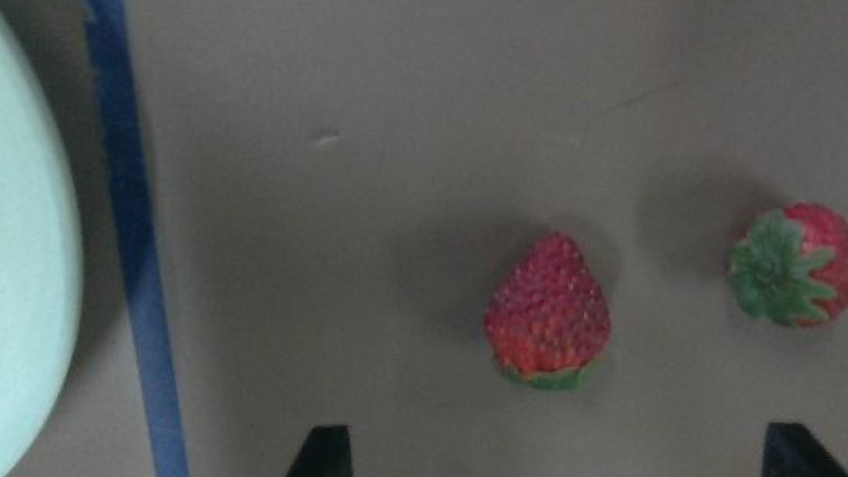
How far off is the mint-green plate near [36, 224] from the hand's fingertips? Answer in a sentence.

From the fingertips, the distance to the mint-green plate near [36, 224] comes to 133 mm.

How do I reposition the tool tip sideways and up or down so it's aimed at the strawberry near [547, 325]? Answer in a sentence.

Lining up the fingers on the strawberry near [547, 325] means moving them 1 mm to the left and 21 mm up.

How much more must the gripper move forward for its fingers to be level with the strawberry near [547, 325]? Answer in a sentence.

The approach depth from the fingertips to the strawberry near [547, 325] is about 23 mm.

